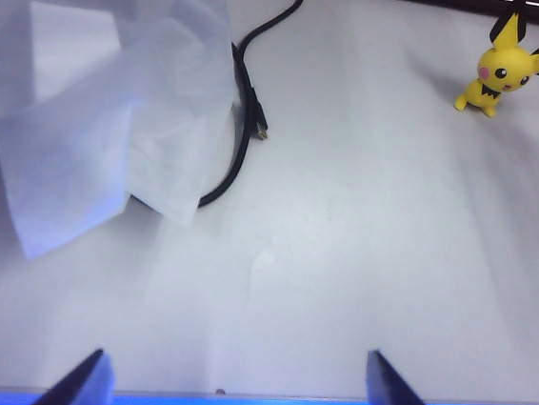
the yellow doll approach depth from the gripper tips: 21.2 cm.
wrist image vertical delta from the gripper axis to the yellow doll: Up 1.2 cm.
the yellow doll sideways distance from gripper: Right 15.0 cm.
